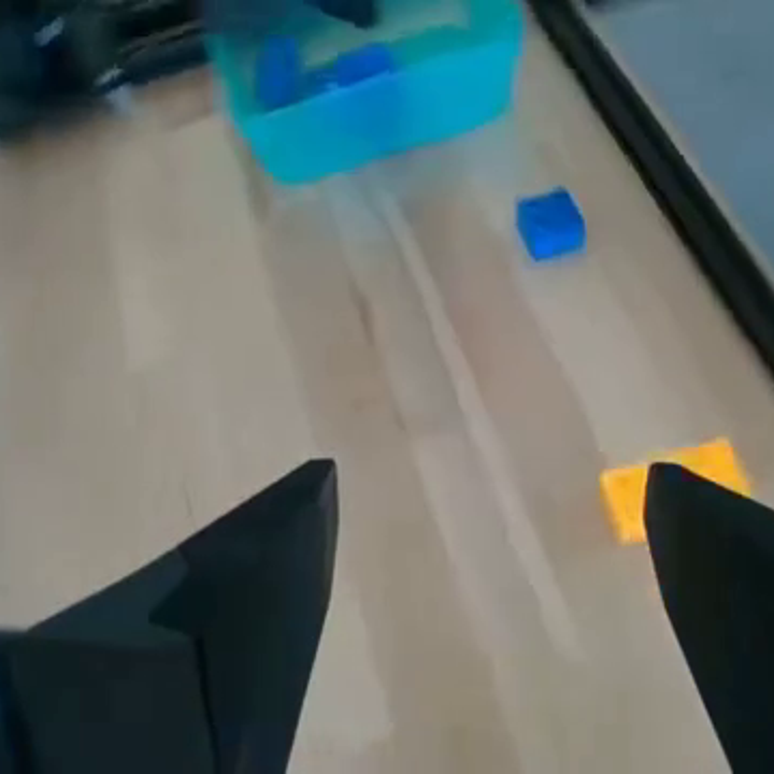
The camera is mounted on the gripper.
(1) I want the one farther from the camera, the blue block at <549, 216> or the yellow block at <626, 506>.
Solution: That's the blue block.
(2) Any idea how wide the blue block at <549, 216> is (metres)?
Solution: About 0.04m across.
